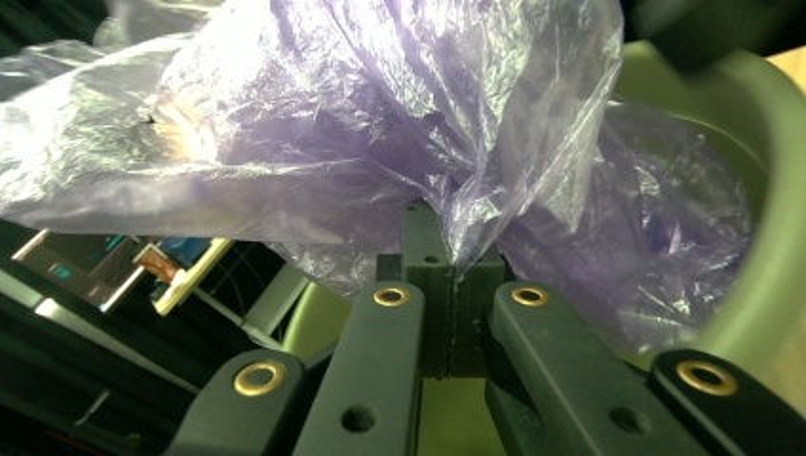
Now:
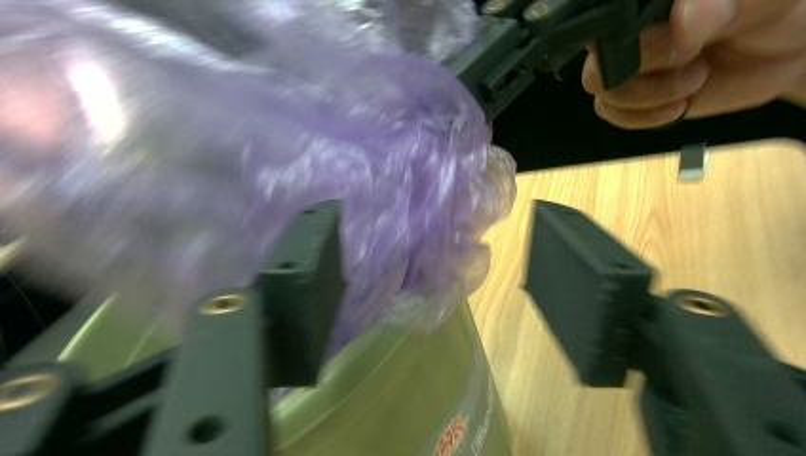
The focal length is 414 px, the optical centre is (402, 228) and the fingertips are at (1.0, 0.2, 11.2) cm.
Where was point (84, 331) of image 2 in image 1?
[298, 316]
